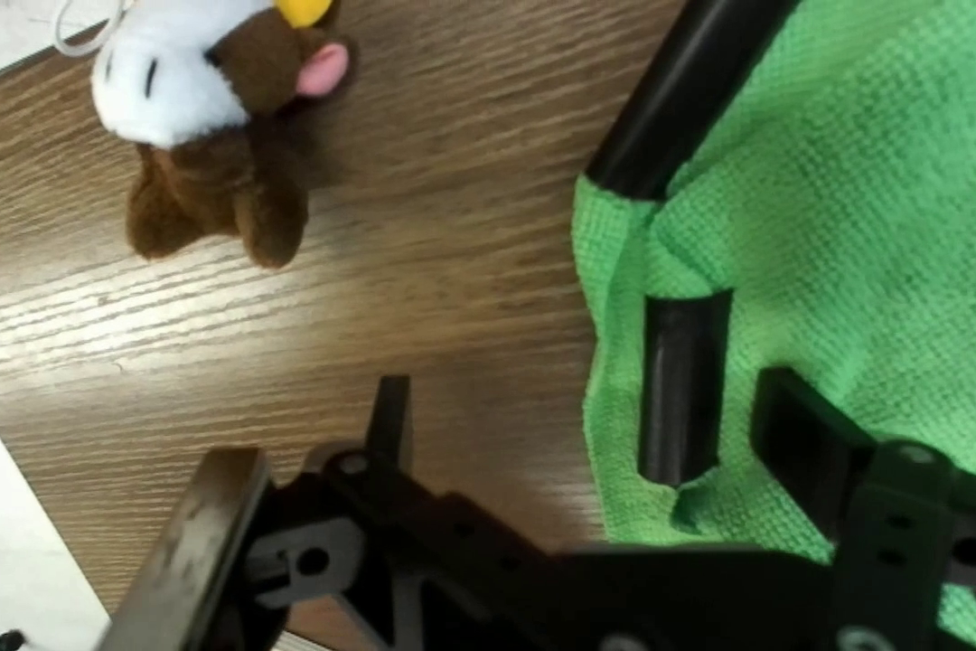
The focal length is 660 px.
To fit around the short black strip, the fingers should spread 19 millimeters.
